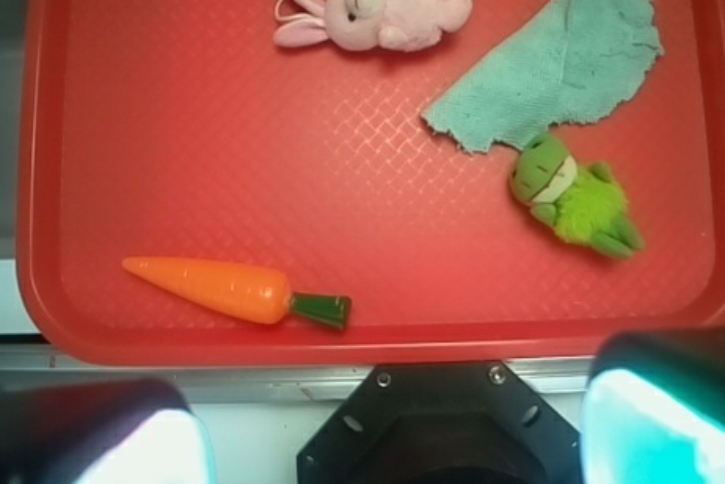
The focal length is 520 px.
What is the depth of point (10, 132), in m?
0.30
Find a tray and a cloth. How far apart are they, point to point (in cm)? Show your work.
Tray: pixel (68, 126), depth: about 29.1 cm
Cloth: pixel (570, 55), depth: about 29.3 cm
Offset in the image plane: about 29.3 cm
Depth offset = 29.3 - 29.1 = 0.2 cm
Straight-line distance = sqrt(offset in the image plane^2 + depth offset^2) = sqrt(29.3^2 + 0.2^2) = 29.3 cm
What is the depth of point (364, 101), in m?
0.29
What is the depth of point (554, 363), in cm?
28.2
